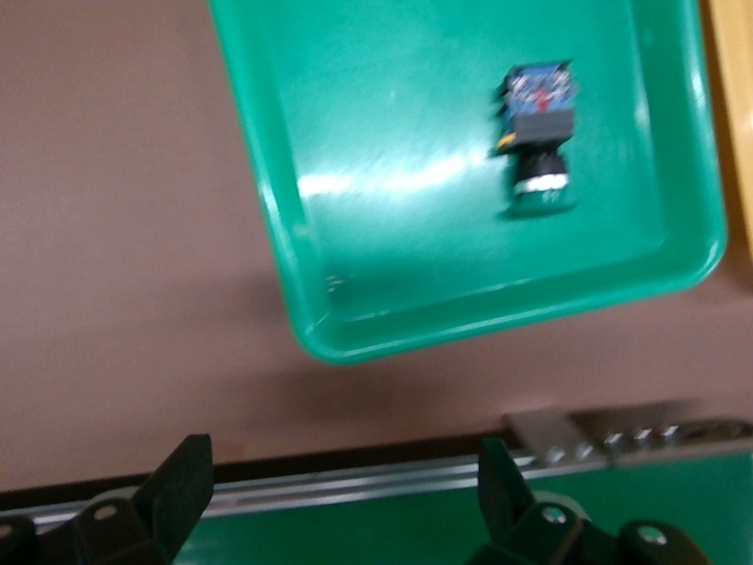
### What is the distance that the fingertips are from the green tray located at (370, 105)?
The fingertips are 19.7 cm from the green tray located at (370, 105).

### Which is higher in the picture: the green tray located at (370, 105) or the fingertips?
The green tray located at (370, 105) is higher in the picture.

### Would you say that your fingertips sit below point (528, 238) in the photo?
Yes.

